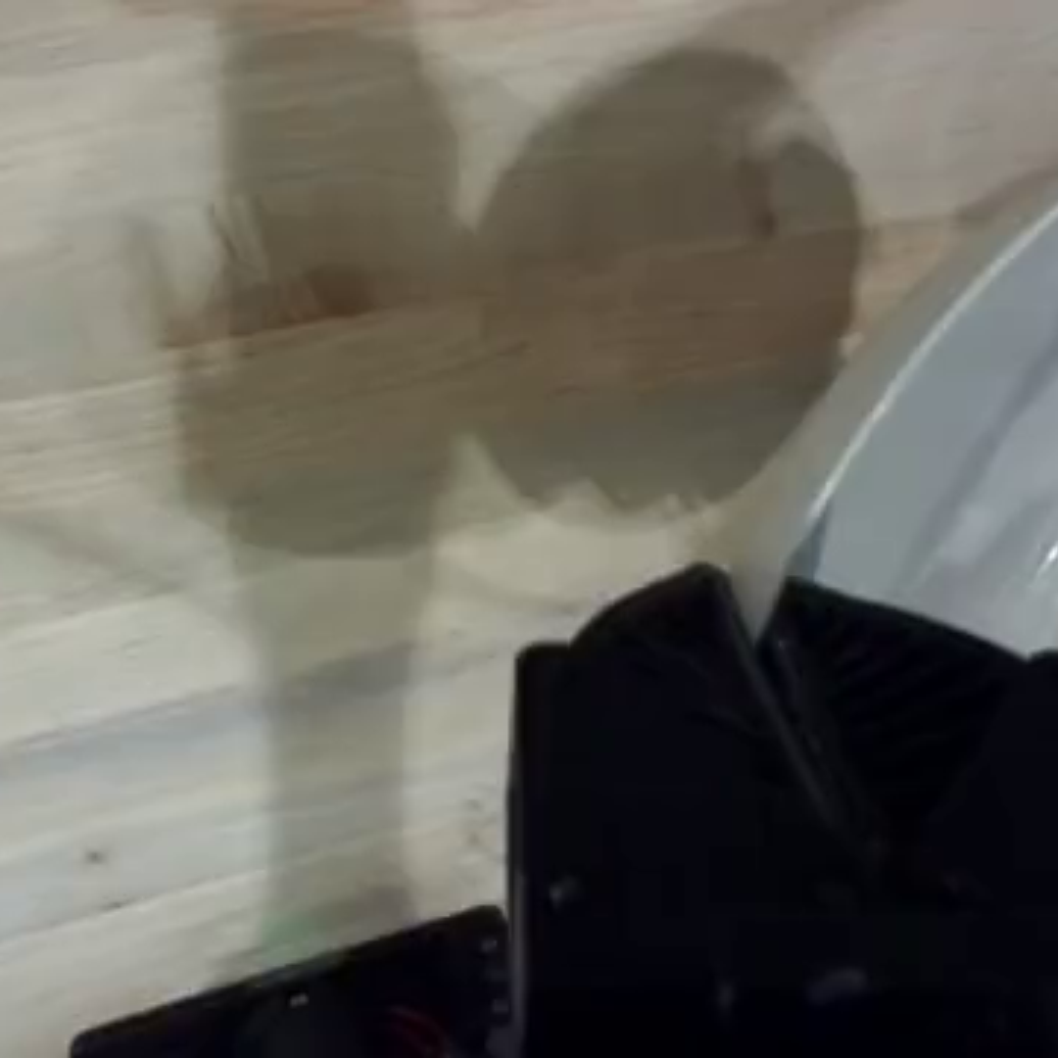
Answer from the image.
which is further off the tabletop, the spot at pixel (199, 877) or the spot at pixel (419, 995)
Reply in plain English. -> It's the spot at pixel (419, 995).
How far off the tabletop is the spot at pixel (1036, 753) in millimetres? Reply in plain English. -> Its height is 313 millimeters.
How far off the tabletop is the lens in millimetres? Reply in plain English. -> It's 385 millimeters up.
